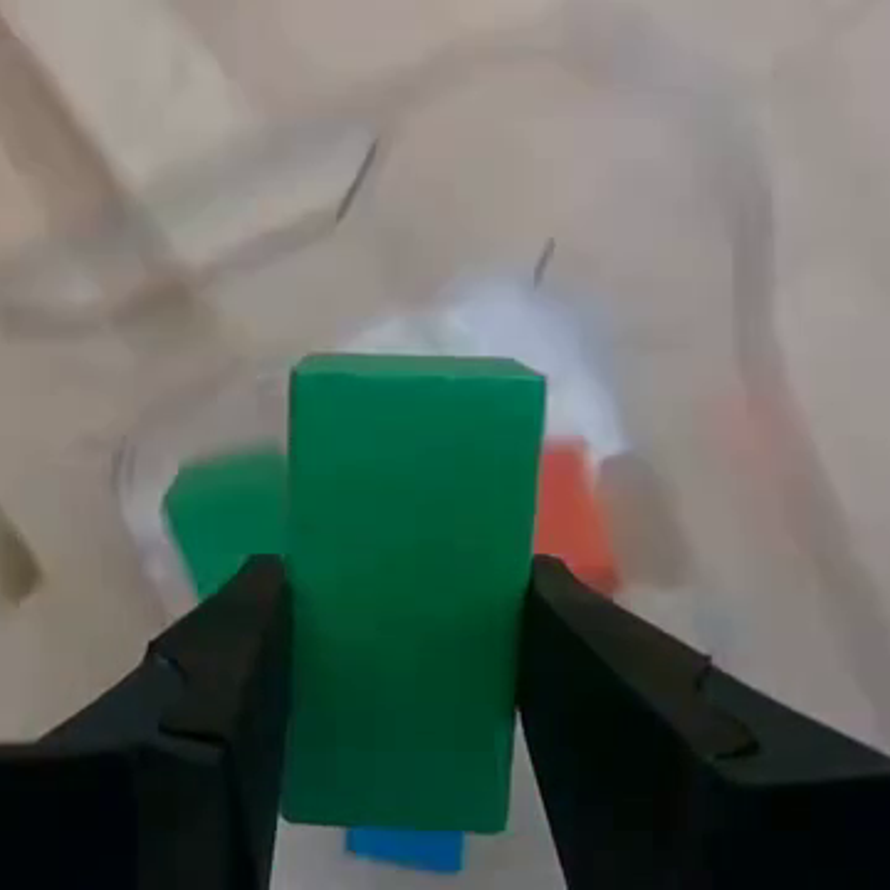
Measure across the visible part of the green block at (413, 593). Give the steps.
True span ≈ 2.7 cm
Edge pixels: (292, 590), (522, 596)
Apparent span = √((522 - 292)² + (596 - 590)²) = 230 px
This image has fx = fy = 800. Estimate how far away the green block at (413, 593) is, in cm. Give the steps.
Distance = focal length × true span / apparent span = 800 × 2.7 / 230 = 9.4 cm
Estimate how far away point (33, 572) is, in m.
0.246
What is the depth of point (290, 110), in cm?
22.7
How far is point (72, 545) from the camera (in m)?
0.243
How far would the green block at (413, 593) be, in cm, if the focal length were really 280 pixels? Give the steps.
Distance = focal length × true span / apparent span = 280 × 2.7 / 230 = 3.3 cm
